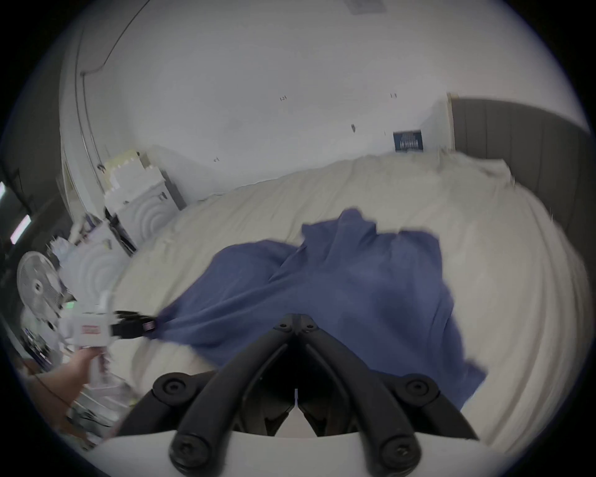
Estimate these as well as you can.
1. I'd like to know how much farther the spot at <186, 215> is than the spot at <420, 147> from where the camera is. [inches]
11.0 in.
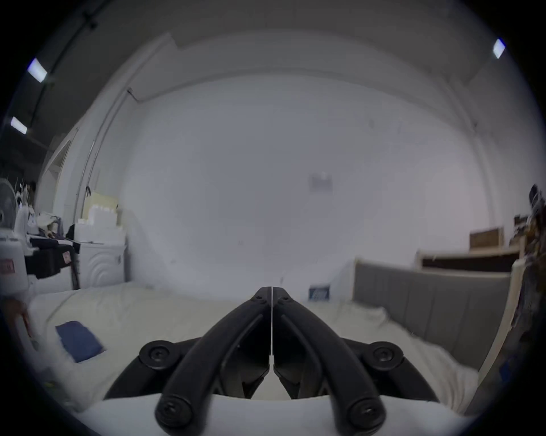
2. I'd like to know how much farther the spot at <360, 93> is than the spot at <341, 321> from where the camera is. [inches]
32.5 in.
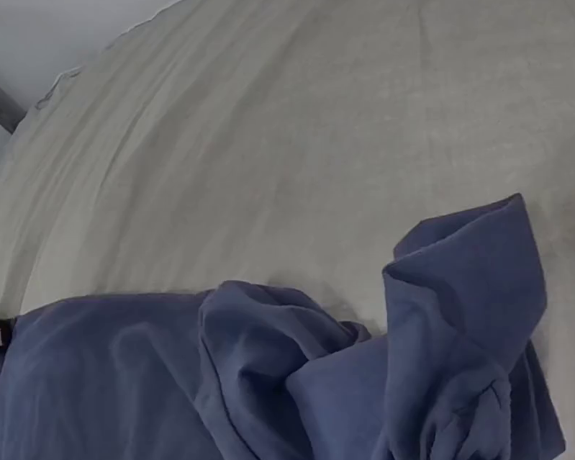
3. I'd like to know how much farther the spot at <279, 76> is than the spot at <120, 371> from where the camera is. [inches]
3.2 in.
